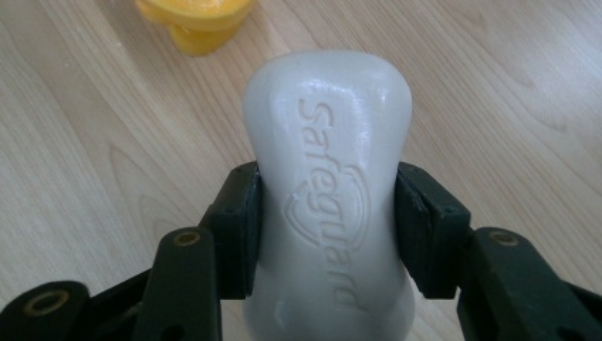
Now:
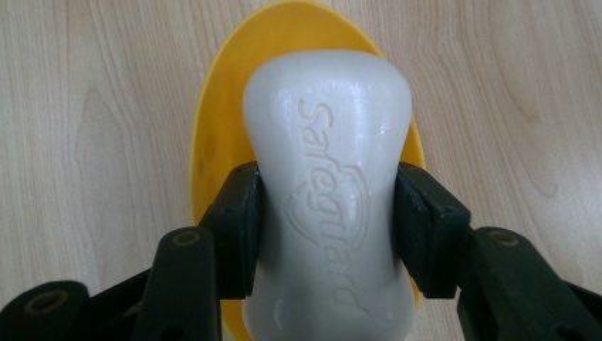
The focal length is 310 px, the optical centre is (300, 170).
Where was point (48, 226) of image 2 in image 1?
out of view
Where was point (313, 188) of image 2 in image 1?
moved
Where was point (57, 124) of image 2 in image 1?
out of view
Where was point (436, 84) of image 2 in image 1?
out of view
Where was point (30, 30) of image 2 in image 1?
out of view
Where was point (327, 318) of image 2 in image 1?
moved
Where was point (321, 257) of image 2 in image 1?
moved
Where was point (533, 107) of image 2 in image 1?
out of view
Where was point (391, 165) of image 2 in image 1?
moved
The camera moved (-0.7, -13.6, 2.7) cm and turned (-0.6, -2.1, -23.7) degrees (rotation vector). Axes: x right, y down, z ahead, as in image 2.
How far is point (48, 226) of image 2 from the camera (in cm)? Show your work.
Match in image 1: out of view, so can't triangulate
Depth by eye ≈ 14.2 cm
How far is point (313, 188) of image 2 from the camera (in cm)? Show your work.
Match in image 1: it moved, so can't triangulate
Depth by eye ≈ 8.3 cm
